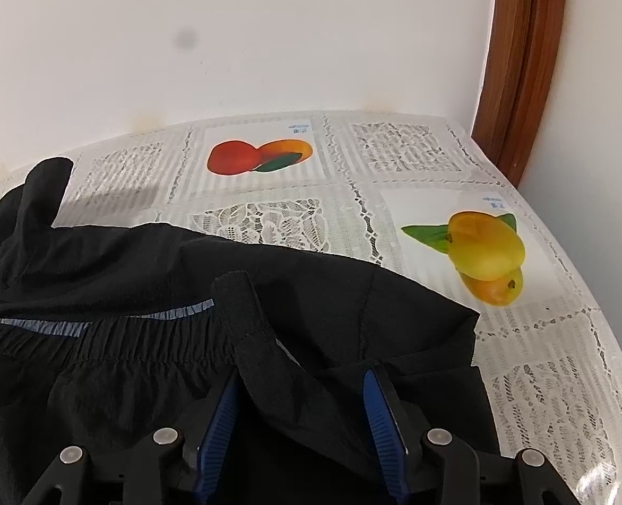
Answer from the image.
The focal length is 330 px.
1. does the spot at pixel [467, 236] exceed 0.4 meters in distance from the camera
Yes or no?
no
